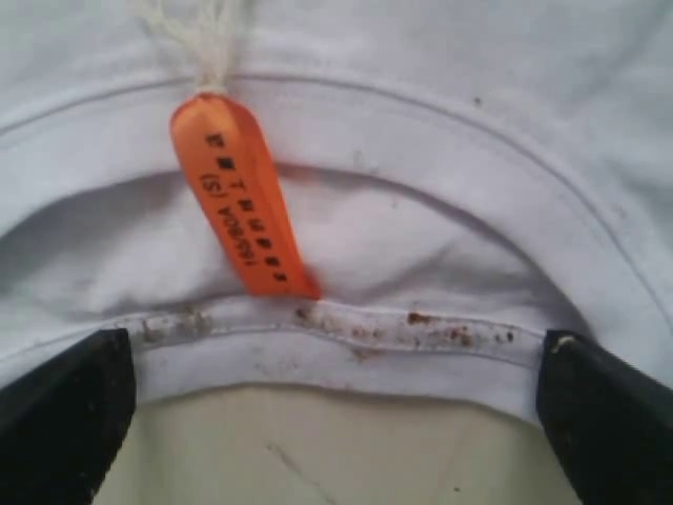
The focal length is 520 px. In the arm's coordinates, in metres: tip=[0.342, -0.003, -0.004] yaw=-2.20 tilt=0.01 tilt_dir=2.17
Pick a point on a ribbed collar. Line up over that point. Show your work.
Ribbed collar: at (359, 342)
Spot straight below the gripper: (341, 342)
Error right in the image ≈ 0.004 m
Error up in the image ≈ -0.001 m
Image right, in the arm's axes = (cos(yaw), sin(yaw)) = (cos(-2.20), sin(-2.20)) = (-0.589, -0.808)
Image up, in the arm's axes = (-sin(yaw), cos(yaw)) = (0.808, -0.589)
Move = error right × image right + error up × image up = 0.004 × (-0.589, -0.808) + (-0.001) × (0.808, -0.589) = (-0.003, -0.003) m
Target = tip + move = (0.342, -0.003) + (-0.003, -0.003) = (0.339, -0.006) m
Length of the move = √((-0.003)² + (-0.003)²) = 0.004 m
Lined up before the move (within 0.02 m)? 0.004 < 0.02, so yes
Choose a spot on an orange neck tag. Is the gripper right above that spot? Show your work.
Orange neck tag: at (241, 200)
Spot straight below the gripper: (341, 342)
Error right in the image ≈ -0.021 m
Error up in the image ≈ 0.039 m
Image right, in the arm's axes = (cos(yaw), sin(yaw)) = (cos(-2.20), sin(-2.20)) = (-0.589, -0.808)
Image up, in the arm's axes = (-sin(yaw), cos(yaw)) = (0.808, -0.589)
Move = error right × image right + error up × image up = -0.021 × (-0.589, -0.808) + 0.039 × (0.808, -0.589) = (0.044, -0.006) m
Target = tip + move = (0.342, -0.003) + (0.044, -0.006) = (0.386, -0.009) m
Length of the move = √(0.044² + (-0.006)²) = 0.044 m
Lined up (within 0.02 m)? 0.044 ≥ 0.02, so no
